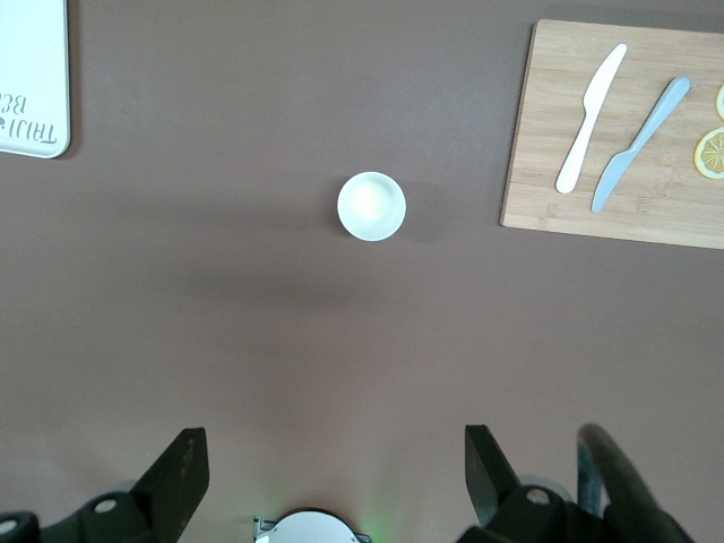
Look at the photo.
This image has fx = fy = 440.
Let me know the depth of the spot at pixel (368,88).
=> The depth is 20.9 inches.
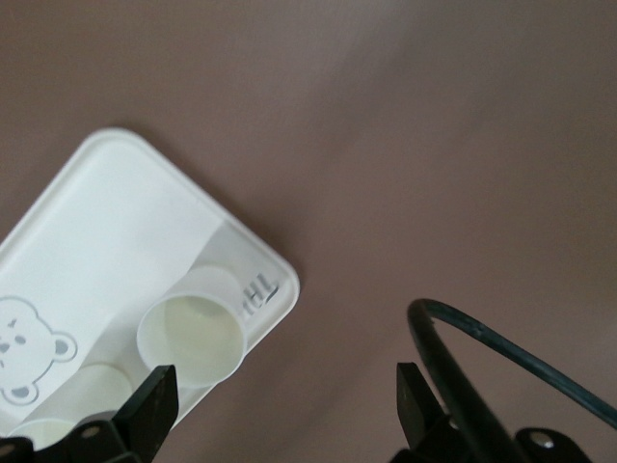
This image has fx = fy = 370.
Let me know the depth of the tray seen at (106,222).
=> The depth is 12.4 inches.
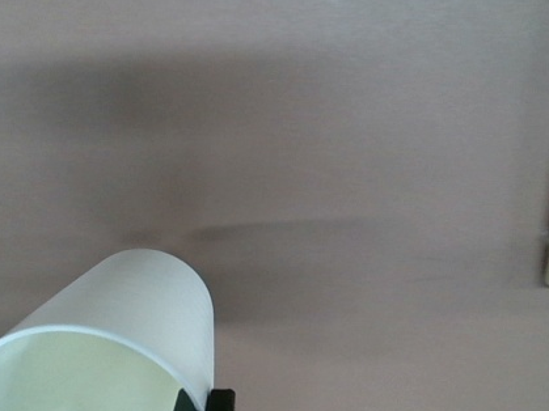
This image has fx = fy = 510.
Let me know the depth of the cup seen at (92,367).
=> The depth is 7.5 inches.
